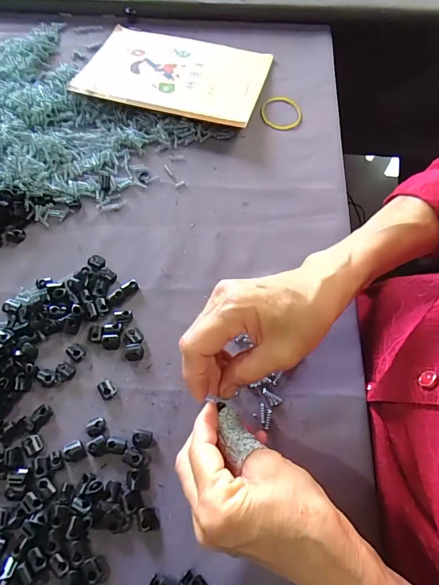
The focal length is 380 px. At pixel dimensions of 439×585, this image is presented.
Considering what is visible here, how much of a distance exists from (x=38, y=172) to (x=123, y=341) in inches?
7.88

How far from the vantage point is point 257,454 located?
0.230 metres

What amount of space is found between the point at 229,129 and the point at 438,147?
0.480 metres

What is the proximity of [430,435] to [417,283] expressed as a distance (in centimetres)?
19.4

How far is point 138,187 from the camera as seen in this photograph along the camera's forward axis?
1.307 ft

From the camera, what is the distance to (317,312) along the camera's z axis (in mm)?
241

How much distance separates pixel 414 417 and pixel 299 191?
0.240 meters

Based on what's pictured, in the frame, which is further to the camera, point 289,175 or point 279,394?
point 289,175

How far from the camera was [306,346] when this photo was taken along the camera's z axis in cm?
24.2

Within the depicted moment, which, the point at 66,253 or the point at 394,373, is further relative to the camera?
the point at 66,253

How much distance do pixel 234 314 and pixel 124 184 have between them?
0.238 m

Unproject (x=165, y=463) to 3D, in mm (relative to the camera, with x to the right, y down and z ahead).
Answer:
(-41, 131, 291)

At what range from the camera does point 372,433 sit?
302 mm

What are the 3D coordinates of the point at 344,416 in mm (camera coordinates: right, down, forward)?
(99, 98, 302)

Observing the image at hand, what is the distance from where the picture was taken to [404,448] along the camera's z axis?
0.912 feet

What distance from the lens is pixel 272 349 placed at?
0.782 feet

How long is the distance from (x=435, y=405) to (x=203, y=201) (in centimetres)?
27.1

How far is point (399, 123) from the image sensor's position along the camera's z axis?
611mm

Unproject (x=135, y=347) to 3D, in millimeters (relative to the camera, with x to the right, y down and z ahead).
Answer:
(-71, 47, 321)

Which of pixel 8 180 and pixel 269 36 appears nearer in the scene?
pixel 8 180

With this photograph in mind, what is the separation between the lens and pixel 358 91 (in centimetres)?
55.4

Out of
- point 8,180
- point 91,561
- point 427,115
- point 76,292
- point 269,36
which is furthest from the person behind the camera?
point 427,115

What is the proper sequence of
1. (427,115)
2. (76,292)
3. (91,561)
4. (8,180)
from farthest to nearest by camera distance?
(427,115) > (8,180) > (76,292) > (91,561)
